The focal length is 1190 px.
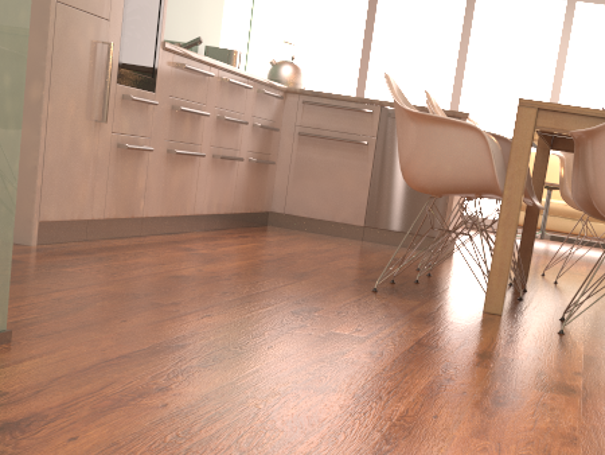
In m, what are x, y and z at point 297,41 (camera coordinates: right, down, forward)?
(-0.04, -1.94, 13.25)

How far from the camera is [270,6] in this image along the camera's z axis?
10.1m

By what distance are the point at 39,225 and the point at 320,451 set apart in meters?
2.95

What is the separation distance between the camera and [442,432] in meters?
2.30

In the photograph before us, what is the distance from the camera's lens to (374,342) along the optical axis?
3402mm

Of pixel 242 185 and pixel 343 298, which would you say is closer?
pixel 343 298

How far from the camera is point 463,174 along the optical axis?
4.75 meters

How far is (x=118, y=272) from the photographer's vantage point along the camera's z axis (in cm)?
422

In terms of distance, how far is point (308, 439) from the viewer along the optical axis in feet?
6.88

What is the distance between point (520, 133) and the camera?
457cm

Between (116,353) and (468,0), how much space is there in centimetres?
1067

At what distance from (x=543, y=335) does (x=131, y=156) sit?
225 centimetres

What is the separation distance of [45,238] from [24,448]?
122 inches

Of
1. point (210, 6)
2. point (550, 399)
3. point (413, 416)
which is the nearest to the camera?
point (413, 416)

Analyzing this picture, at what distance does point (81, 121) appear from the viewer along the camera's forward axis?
4.98 metres

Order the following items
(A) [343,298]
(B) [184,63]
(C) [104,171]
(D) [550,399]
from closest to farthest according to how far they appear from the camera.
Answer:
(D) [550,399] → (A) [343,298] → (C) [104,171] → (B) [184,63]

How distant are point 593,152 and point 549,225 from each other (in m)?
6.63

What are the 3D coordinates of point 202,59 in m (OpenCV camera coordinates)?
(-0.50, -0.83, 6.30)

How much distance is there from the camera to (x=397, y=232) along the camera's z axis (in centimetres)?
789

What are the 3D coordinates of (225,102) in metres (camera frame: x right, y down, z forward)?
(-0.42, -0.67, 6.79)

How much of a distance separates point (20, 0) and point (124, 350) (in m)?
0.76

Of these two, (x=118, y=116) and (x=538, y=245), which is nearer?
(x=118, y=116)

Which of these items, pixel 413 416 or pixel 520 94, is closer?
pixel 413 416
